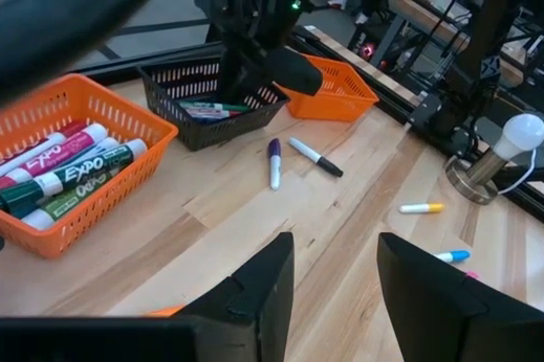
For the TCP to aim directly at the black basket at [176, 80], the required in-plane correction is 18 centimeters to the left and 4 centimeters up.
The left/right displacement of the yellow-capped marker at [409, 208] relative to the tool tip is 13 centimeters to the right.
In the pointing direction, the distance still to close between the jaws and the black basket at [176, 80] is 35 centimeters.
Projected onto the approach axis, the distance from the fingertips to the yellow-capped marker at [409, 208] comes to 35 centimeters.
